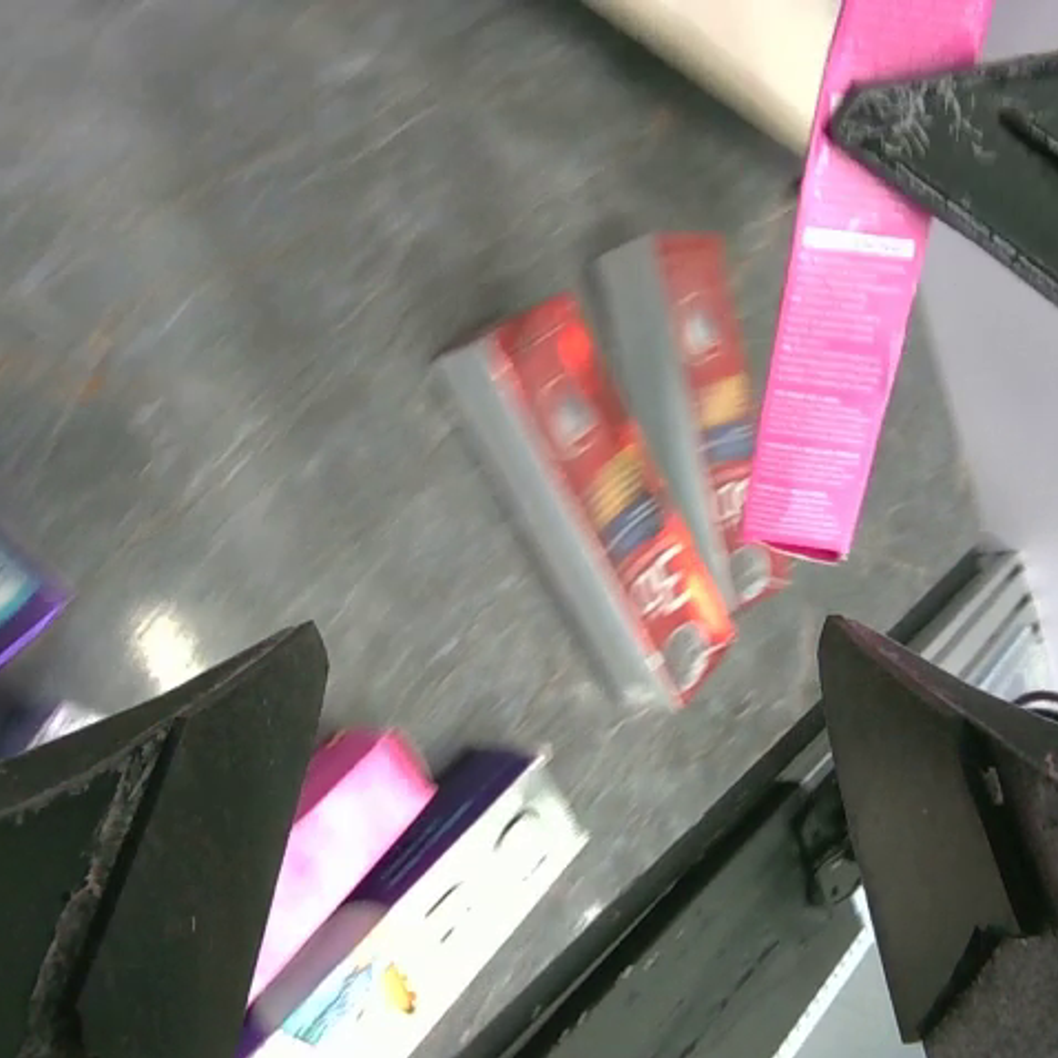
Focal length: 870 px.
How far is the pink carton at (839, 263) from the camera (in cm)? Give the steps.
True size ≈ 3.1 cm
Opposite edges: (794, 252), (914, 283)
Size in pixels = √((914 - 794)² + (283 - 252)²) = 124 px
Distance = focal length × true size / size in pixels = 870 × 3.1 / 124 = 21.8 cm
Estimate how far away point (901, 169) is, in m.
0.202
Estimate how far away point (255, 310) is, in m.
0.331
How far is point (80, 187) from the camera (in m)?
0.294
